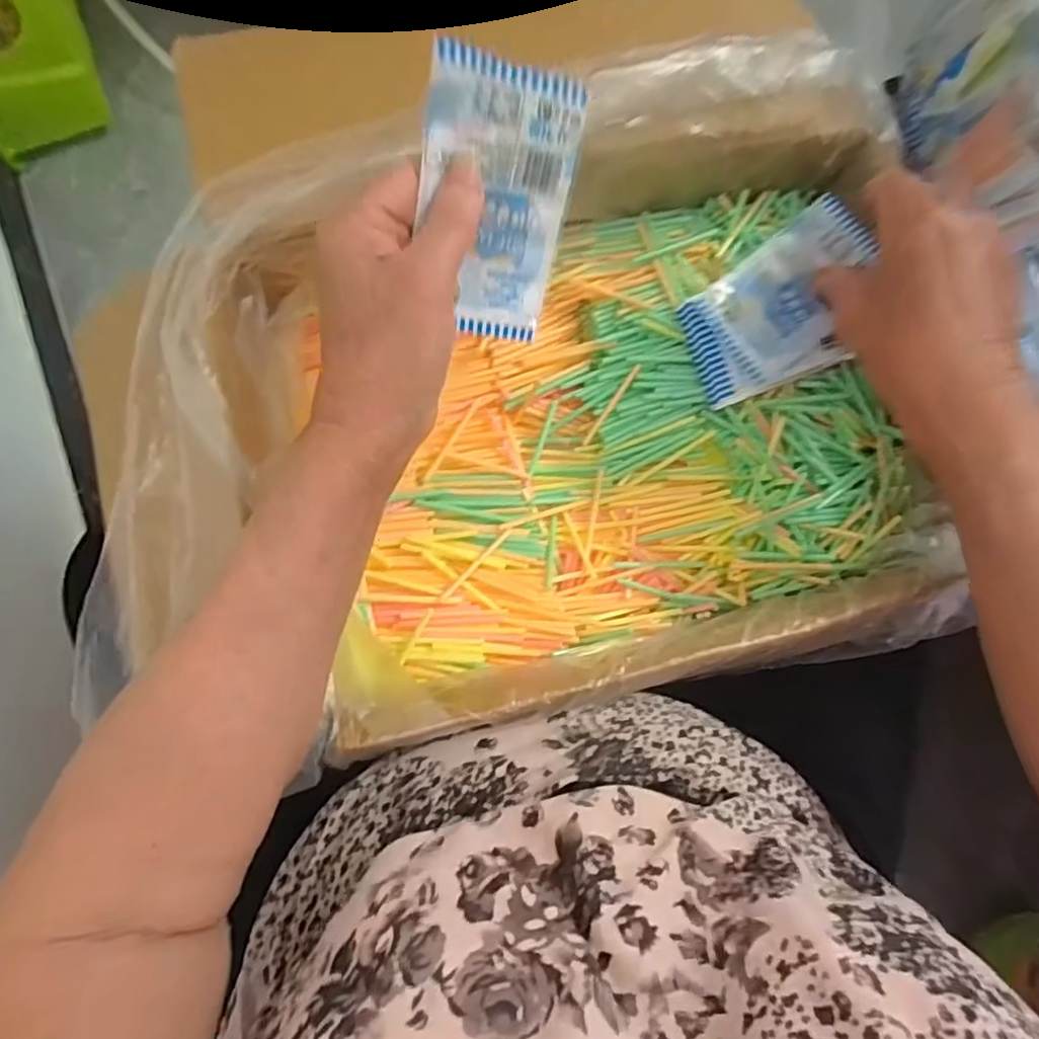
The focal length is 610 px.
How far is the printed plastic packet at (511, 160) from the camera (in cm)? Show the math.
Edge pixels: (512, 63), (473, 335)
Actual size ≈ 11.9 cm
Apparent size = √((512 − 473)² + (335 − 63)²) = 275 px
Depth = focal length × actual size ÷ apparent size = 610 × 11.9 ÷ 275 = 26.4 cm
